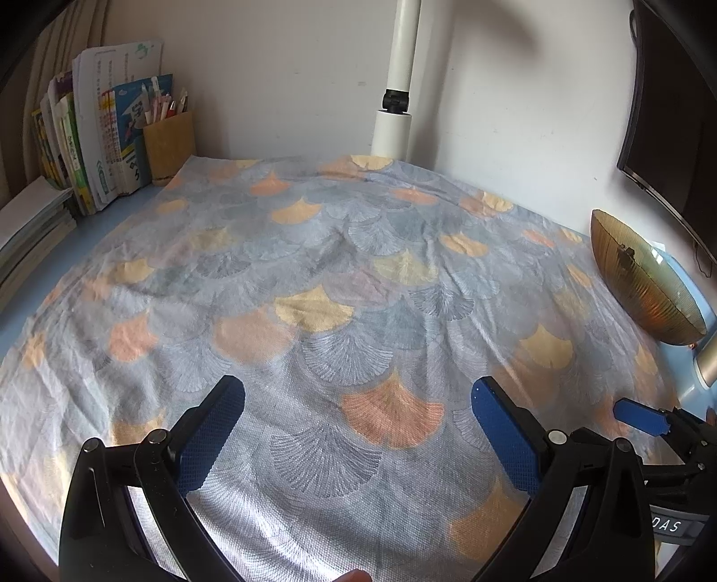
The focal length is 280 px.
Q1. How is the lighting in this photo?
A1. Soft and fairly dim, with dark corners.

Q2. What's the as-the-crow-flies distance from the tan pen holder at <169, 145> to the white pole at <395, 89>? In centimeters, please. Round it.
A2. Around 37 centimeters, point to point.

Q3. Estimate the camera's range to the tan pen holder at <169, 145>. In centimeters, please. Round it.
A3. The depth is 33 centimeters.

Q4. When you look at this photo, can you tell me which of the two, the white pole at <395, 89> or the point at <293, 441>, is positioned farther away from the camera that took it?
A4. Probably the white pole at <395, 89>.

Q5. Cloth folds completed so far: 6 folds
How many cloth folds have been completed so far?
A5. 6 folds have been completed so far.

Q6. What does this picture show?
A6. A black gripper with blue pads is held over a table covered by a scallop-patterned cloth, with books and a pen holder at the left and a golden bowl and a dark screen at the right.

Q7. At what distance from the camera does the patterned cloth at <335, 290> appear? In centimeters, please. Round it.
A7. Its depth is about 21 centimeters.

